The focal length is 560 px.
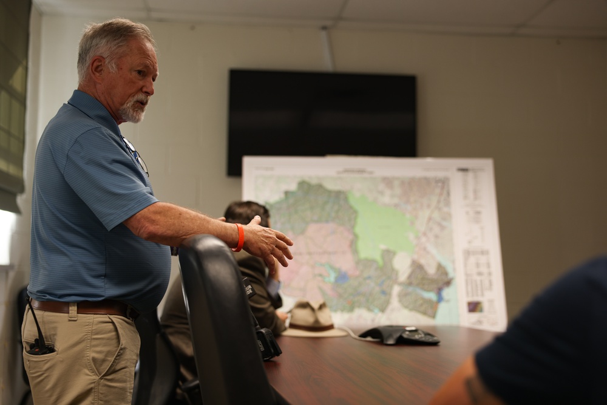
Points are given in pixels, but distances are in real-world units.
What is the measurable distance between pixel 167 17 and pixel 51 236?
279cm

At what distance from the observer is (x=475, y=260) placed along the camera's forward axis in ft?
10.9

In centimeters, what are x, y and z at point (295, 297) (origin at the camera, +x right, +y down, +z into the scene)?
(-5, 54, 314)

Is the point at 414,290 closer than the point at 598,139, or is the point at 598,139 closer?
the point at 414,290

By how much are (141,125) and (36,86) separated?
0.70 meters

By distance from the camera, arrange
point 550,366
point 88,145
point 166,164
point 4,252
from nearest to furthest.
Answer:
point 550,366, point 88,145, point 4,252, point 166,164

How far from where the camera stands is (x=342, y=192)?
337 centimetres

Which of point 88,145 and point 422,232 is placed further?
point 422,232

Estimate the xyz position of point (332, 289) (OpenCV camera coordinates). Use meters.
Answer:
(0.17, 0.49, 3.17)

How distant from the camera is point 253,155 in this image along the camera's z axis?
3.84 m

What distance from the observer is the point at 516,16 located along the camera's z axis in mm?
3855

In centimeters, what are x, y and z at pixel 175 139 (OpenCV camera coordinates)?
(-88, -43, 381)

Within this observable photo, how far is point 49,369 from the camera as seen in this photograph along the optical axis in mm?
1353

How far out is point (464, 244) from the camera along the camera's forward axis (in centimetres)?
334

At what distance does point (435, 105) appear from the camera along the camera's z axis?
4.08 m

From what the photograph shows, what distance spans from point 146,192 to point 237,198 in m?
2.44

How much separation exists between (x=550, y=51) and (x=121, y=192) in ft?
12.7

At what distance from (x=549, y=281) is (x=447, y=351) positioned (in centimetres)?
265

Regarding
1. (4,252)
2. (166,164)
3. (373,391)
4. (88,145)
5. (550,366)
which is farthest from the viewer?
(166,164)

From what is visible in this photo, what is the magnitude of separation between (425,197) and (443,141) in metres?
0.82

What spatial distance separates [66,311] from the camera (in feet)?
4.50

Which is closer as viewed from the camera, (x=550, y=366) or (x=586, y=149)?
(x=550, y=366)

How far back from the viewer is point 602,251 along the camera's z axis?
407 centimetres
